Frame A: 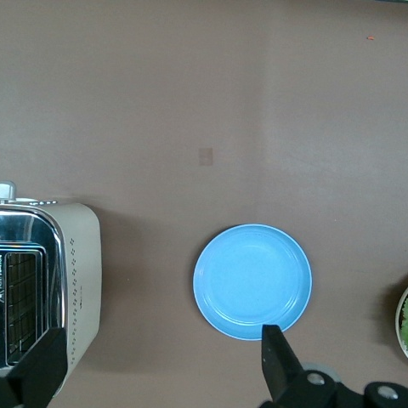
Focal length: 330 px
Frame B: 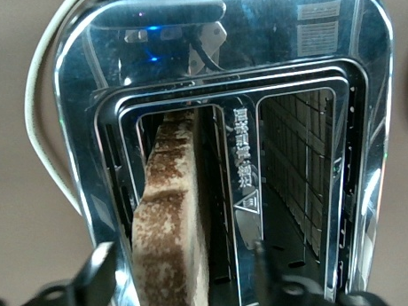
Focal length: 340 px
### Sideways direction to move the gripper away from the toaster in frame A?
right

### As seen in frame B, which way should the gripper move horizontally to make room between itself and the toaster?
left

